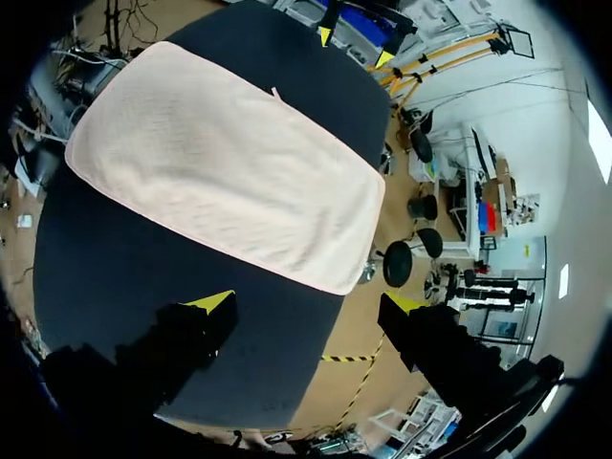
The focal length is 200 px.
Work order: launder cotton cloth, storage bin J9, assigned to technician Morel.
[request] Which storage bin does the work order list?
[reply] The work order lists storage bin J9.
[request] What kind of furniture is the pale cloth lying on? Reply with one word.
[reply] Table
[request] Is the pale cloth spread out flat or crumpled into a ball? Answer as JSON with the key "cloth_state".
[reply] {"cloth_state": "spread out flat"}
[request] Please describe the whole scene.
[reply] A pale pinkish-white cloth is spread out on a dark table, with dark gripper parts with yellow tips showing at the edges of the view. Around the table is a cluttered workspace with a tan floor, black stools, a yellow tripod and white walls. The wide-angle view is tilted, so the room appears turned on its side.
[request] The point at (393, 262) vs the point at (355, 68): is the first one farther from the camera?
[reply] yep
[request] How far off is the point at (448, 230) from whoever took this picture? Use mm.
[reply] 2552 millimeters
[request] The point at (331, 80) or the towel seen at (225, 163), which one's closer?
[reply] the towel seen at (225, 163)
